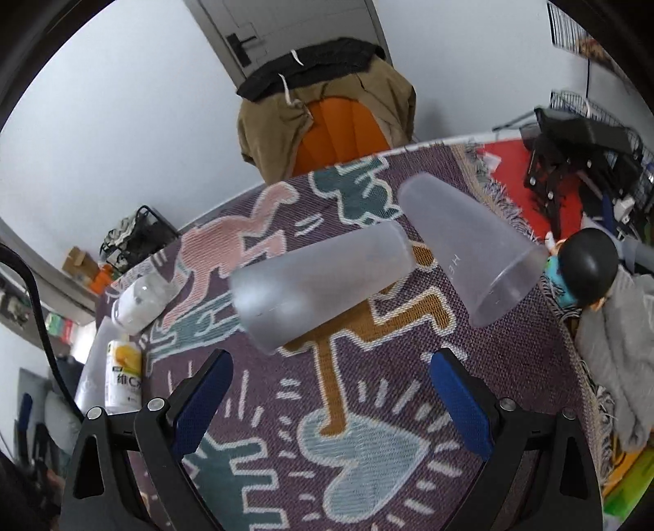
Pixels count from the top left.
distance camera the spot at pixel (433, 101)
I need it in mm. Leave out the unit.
901
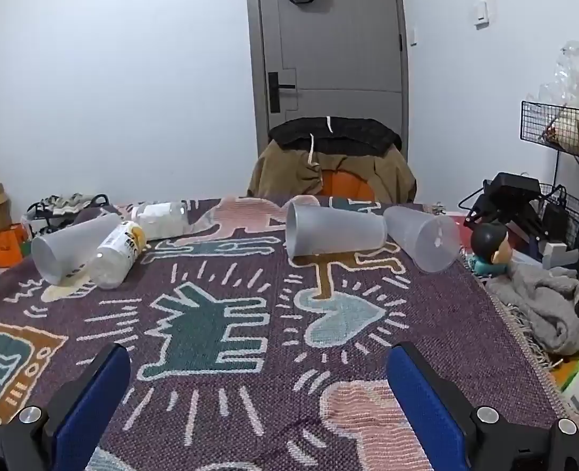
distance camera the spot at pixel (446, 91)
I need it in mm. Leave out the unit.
1241
